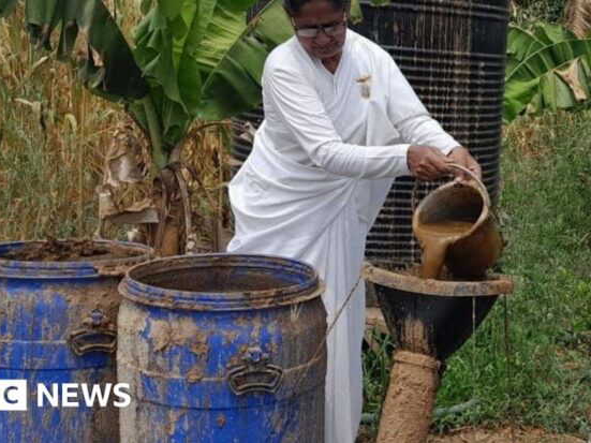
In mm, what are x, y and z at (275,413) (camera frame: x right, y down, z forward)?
(-66, 624, 3342)

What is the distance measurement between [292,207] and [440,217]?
23.0 inches

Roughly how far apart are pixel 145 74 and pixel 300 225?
1236mm

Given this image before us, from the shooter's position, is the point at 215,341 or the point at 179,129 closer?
the point at 215,341

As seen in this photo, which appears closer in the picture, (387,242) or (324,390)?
(324,390)

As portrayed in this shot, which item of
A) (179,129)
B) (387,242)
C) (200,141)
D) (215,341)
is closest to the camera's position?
(215,341)

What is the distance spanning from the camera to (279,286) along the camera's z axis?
12.2ft

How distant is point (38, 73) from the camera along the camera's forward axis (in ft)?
22.8

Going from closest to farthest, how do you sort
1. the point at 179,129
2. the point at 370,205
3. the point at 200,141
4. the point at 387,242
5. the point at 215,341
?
the point at 215,341 < the point at 370,205 < the point at 179,129 < the point at 387,242 < the point at 200,141

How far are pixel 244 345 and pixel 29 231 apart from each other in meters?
3.73

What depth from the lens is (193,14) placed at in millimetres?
4836

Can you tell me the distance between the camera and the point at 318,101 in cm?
371

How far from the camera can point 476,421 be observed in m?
4.98

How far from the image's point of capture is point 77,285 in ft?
11.9

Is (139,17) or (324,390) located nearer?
(324,390)

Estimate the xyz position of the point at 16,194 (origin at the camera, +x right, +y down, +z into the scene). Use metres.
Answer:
(-1.83, -0.18, 6.75)

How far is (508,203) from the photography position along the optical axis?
8.28 metres

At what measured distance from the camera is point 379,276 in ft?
11.8

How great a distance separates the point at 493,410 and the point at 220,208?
1964 mm

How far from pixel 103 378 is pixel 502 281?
4.85 feet

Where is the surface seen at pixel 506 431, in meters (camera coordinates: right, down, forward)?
(1.01, 1.01, 4.93)

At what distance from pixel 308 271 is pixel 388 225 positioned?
90.2 inches

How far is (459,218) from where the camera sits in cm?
374
